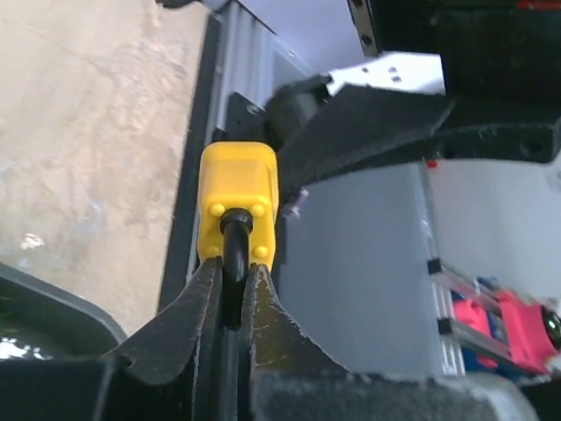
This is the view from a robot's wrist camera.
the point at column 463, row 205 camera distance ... 2629 millimetres
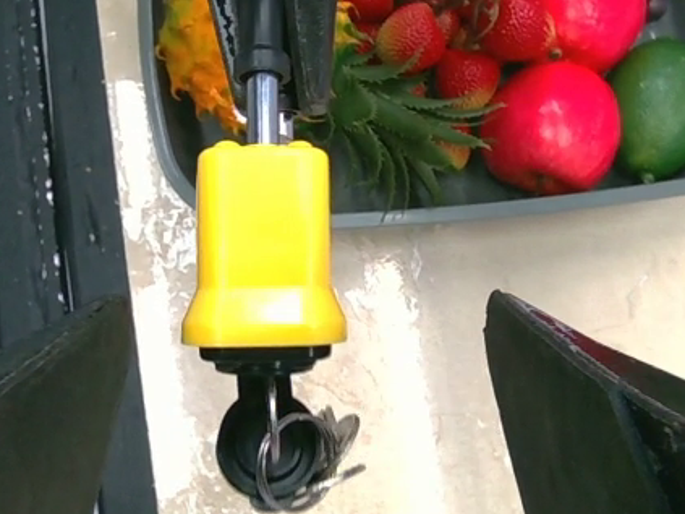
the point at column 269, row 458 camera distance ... 120 millimetres
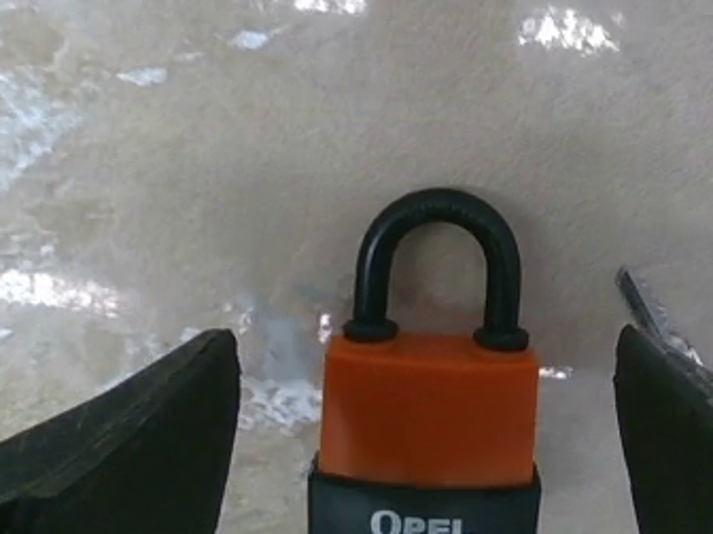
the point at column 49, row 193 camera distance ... 175 millimetres
